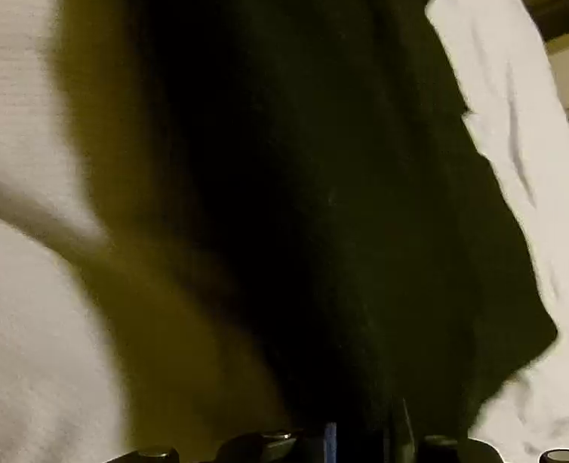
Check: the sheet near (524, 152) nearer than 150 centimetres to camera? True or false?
True.
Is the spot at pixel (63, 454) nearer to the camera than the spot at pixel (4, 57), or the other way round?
The spot at pixel (63, 454).
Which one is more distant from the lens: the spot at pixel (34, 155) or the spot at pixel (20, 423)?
The spot at pixel (34, 155).
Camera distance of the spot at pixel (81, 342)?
12.7 centimetres.
